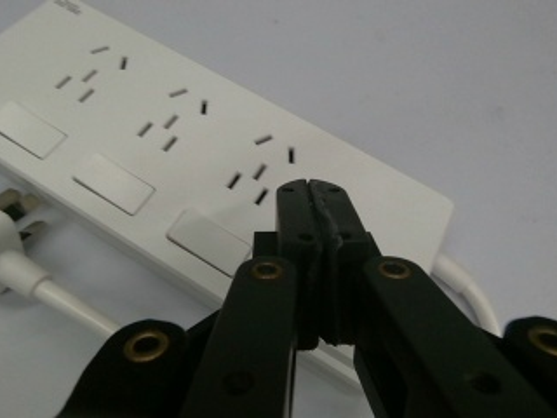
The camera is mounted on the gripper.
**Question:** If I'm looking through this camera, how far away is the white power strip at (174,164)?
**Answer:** 14.9 centimetres

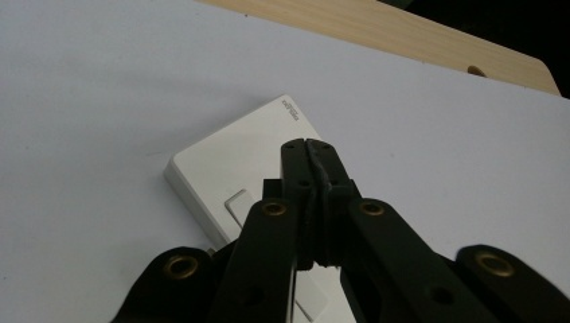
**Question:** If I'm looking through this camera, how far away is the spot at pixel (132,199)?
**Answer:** 15.0 centimetres

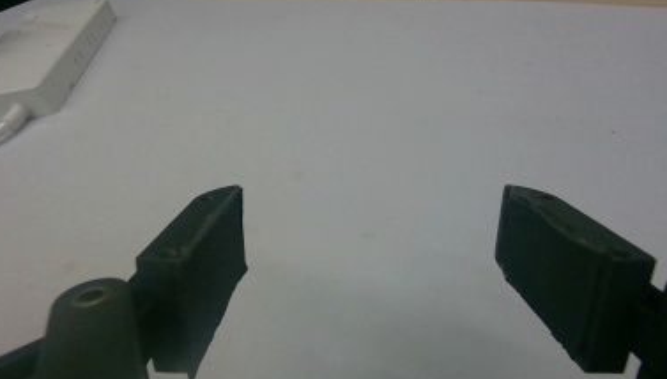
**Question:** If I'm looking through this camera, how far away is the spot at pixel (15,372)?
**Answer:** 5.7 centimetres

